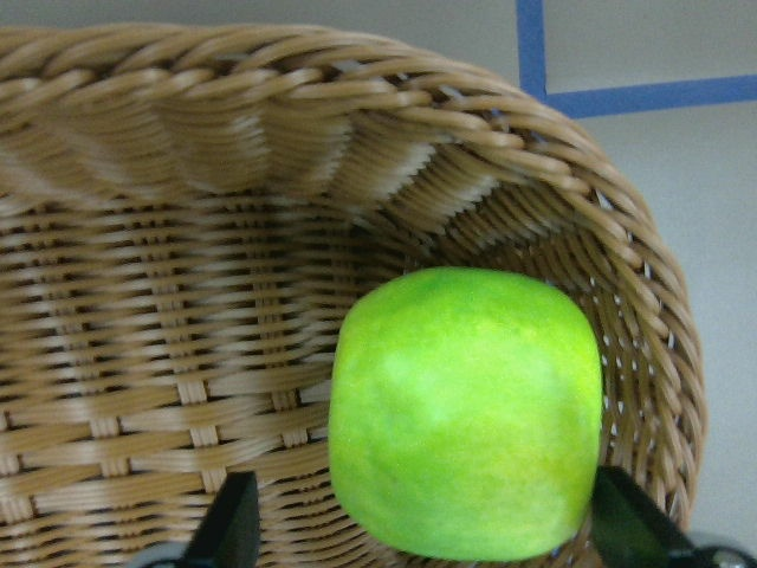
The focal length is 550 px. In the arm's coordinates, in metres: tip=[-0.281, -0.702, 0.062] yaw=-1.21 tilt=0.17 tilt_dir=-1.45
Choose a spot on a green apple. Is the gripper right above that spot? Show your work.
Green apple: at (466, 413)
Where the gripper would land: (421, 482)
Gap right in the picture ≈ 0.006 m
Gap up in the picture ≈ 0.029 m
Picture right, in the arm's axes = (cos(yaw), sin(yaw)) = (cos(-1.21), sin(-1.21)) = (0.353, -0.936)
Picture up, in the arm's axes = (-sin(yaw), cos(yaw)) = (0.936, 0.353)
Move = gap right × picture right + gap up × picture up = 0.006 × (0.353, -0.936) + 0.029 × (0.936, 0.353) = (0.029, 0.005) m
New position = tip + move = (-0.281, -0.702) + (0.029, 0.005) = (-0.252, -0.697) m
Length of the move = √(0.029² + 0.005²) = 0.029 m
Lined up (within 0.02 m)? 0.029 ≥ 0.02, so no
